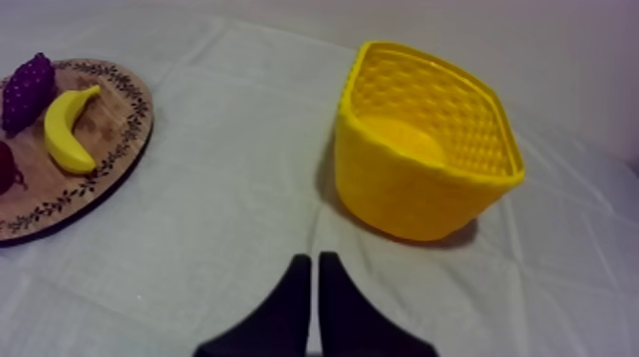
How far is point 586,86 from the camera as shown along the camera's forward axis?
0.585 metres

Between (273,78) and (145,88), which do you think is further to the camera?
(273,78)

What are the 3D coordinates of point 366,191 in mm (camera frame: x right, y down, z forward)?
(31, 10, 313)

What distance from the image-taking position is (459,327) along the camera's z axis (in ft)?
0.966

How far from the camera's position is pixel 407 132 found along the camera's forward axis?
1.554ft

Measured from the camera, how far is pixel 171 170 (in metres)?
0.341

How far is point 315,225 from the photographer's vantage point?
33.8 cm

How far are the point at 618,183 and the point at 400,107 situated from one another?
0.504 meters

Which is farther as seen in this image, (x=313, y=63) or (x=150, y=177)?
(x=313, y=63)

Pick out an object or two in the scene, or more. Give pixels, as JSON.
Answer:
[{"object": "basket", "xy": [424, 152]}]

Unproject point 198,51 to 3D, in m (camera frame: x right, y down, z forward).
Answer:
(-0.195, -0.189, 0.500)

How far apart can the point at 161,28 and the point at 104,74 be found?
0.172 meters

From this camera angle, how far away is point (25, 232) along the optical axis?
237 millimetres

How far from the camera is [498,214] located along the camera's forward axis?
0.413m

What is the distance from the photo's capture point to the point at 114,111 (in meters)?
0.367

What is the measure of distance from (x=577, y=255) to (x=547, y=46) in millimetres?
383

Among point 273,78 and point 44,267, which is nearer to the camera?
point 44,267

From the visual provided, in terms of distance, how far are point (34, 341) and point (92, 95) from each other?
299 millimetres
